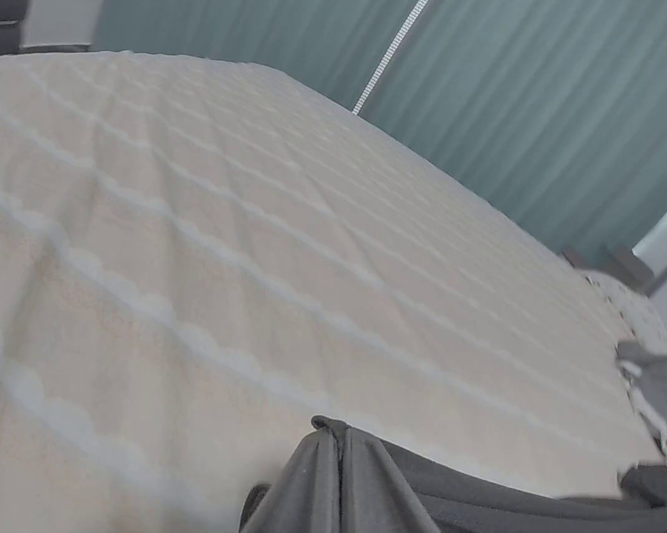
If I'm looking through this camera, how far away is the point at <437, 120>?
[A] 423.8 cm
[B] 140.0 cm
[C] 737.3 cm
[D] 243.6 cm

B

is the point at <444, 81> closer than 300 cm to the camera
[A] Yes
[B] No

A

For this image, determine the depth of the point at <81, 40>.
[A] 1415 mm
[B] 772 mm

A

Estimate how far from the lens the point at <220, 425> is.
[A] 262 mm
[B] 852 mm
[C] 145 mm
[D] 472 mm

C

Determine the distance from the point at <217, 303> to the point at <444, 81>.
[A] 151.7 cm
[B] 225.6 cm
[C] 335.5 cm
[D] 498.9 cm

A

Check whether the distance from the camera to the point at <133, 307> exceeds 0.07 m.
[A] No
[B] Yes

B

